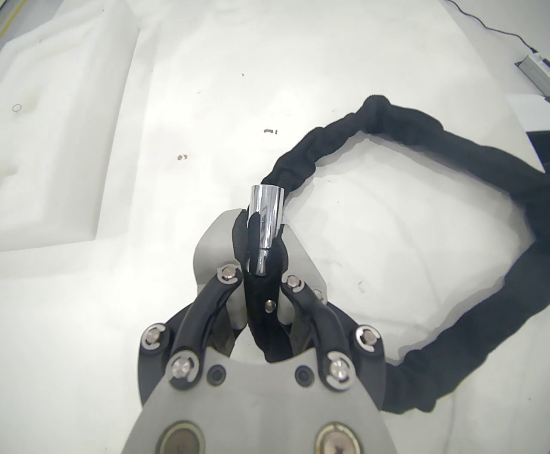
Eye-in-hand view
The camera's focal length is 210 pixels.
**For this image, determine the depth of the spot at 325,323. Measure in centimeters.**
7.2

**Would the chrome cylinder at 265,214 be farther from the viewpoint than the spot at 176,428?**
yes

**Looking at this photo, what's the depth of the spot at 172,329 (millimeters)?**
77

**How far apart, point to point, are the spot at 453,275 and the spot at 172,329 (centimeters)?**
16.4

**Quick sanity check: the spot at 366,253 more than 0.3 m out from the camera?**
no

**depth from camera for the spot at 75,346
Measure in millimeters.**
148

